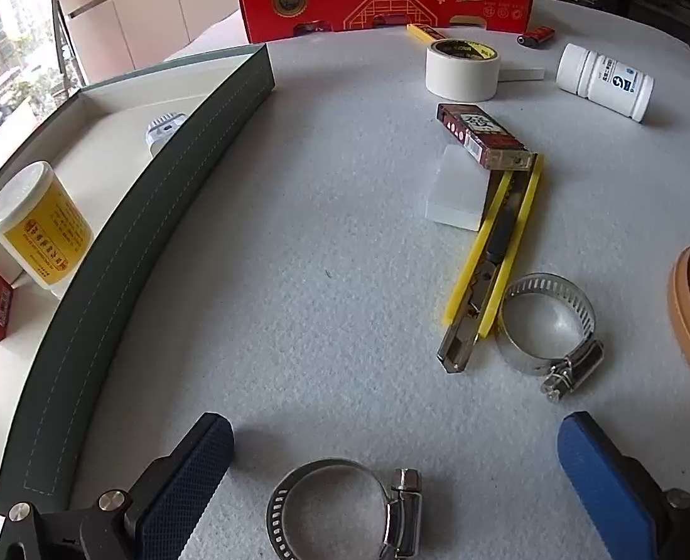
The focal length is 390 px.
Prompt: What's nearer the camera in this picture, the dark green tray located at x=107, y=281 or the dark red box located at x=482, y=134?
Response: The dark green tray.

Prompt: How much more distant from the viewpoint is the yellow utility knife located at x=494, y=257 than the spot at pixel x=514, y=535?
Response: 4.9 centimeters.

Prompt: From where this photo was taken, how far away is the spot at pixel x=276, y=284?
Response: 14.6 centimeters.

Prompt: Give me the range from the camera to the metal hose clamp located at x=341, y=518.
Response: 9.5 centimeters.

Prompt: The yellow utility knife located at x=494, y=257 is how far from the white bottle located at x=604, y=81?
Response: 18.6 centimeters.

Prompt: the spot at pixel x=638, y=184 further from lens than the white bottle located at x=604, y=81
(yes/no)
Response: No.

Prompt: What's the camera's distance to the spot at pixel x=524, y=170?
Response: 15.5 centimeters.

